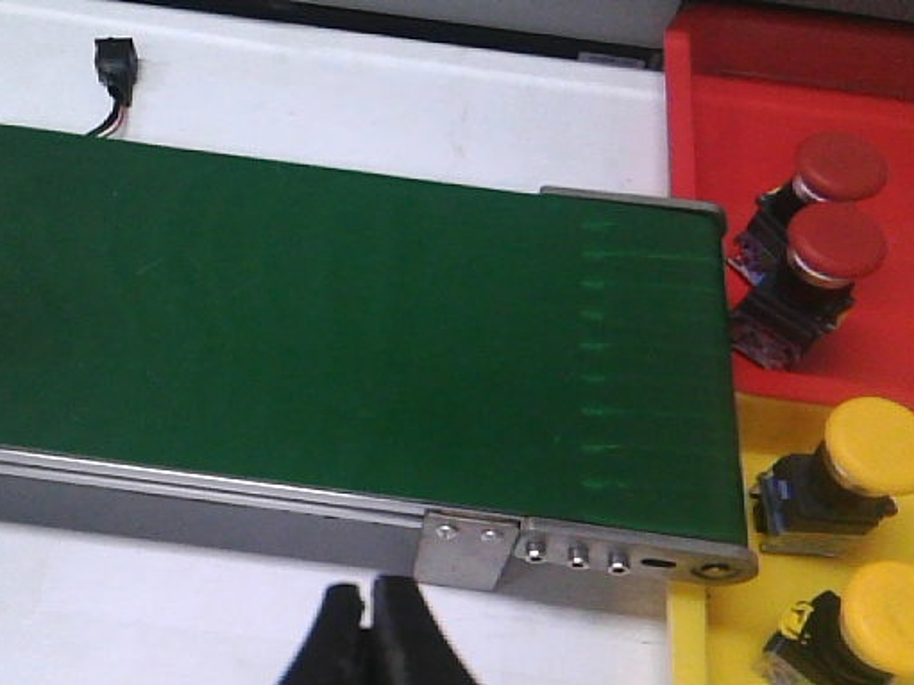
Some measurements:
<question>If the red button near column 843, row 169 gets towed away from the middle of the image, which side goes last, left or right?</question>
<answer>left</answer>
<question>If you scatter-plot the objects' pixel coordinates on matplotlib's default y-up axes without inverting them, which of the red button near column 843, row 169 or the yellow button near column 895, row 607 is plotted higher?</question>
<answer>the yellow button</answer>
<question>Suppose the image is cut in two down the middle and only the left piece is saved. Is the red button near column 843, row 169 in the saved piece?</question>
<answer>no</answer>
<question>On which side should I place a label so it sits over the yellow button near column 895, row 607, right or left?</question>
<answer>right</answer>
